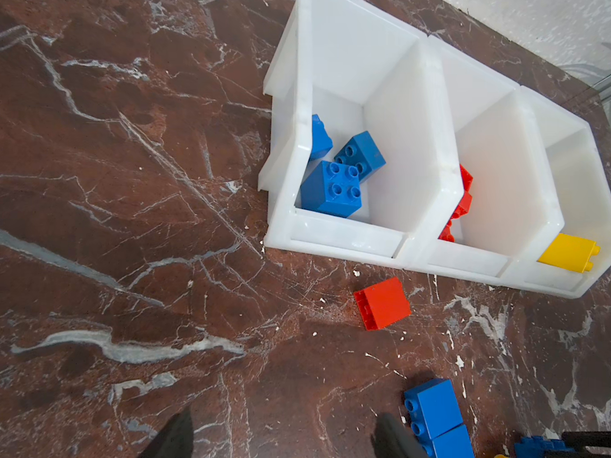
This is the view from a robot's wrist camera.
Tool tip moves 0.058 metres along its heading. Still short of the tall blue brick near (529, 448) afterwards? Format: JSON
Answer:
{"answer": true}
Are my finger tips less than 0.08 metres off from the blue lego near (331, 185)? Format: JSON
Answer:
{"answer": false}
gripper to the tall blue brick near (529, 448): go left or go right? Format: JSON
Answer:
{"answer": "right"}
